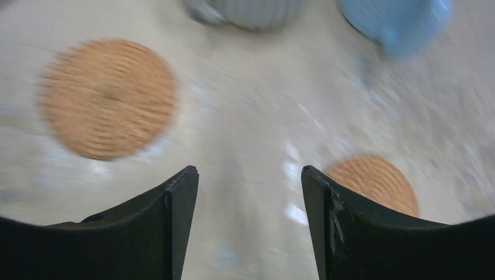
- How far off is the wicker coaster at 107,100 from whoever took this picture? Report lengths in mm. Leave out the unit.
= 213
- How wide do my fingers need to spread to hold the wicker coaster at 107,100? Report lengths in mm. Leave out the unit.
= 105
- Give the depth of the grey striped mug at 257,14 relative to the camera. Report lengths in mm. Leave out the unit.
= 207
